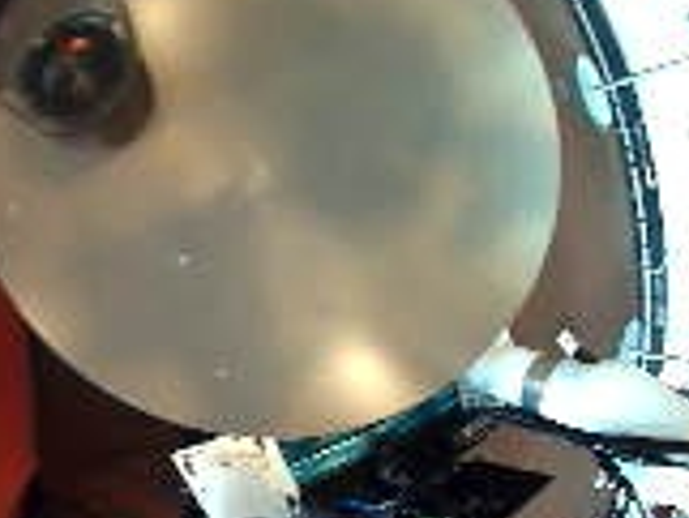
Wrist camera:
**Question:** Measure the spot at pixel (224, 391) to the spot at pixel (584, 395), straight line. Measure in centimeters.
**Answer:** around 42.6 centimeters

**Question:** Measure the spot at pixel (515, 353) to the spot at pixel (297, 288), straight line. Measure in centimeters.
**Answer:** around 37.7 centimeters

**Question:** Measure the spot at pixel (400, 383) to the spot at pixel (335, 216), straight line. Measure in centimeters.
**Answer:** around 23.1 centimeters

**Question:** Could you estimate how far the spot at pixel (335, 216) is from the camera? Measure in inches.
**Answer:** around 14.2 inches

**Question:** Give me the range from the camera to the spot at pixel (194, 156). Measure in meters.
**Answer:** around 0.296 meters

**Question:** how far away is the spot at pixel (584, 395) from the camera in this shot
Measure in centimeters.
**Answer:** around 32.9 centimeters

